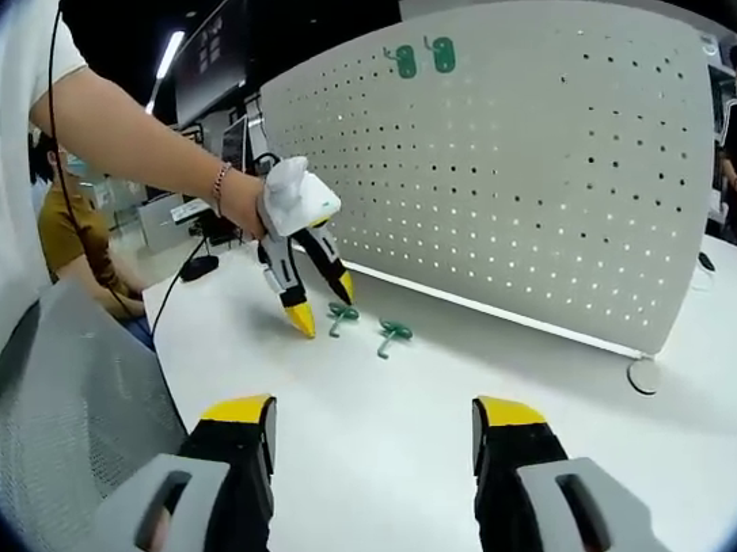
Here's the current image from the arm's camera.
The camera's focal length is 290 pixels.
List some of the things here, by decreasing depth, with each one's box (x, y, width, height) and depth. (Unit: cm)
- black monitor: [221, 117, 27, 54], 87.5 cm
- black computer mouse: [181, 255, 38, 27], 53.8 cm
- green hook: [328, 301, 32, 37], 37.8 cm
- green hook: [377, 320, 36, 39], 33.3 cm
- green hook: [383, 45, 34, 34], 28.0 cm

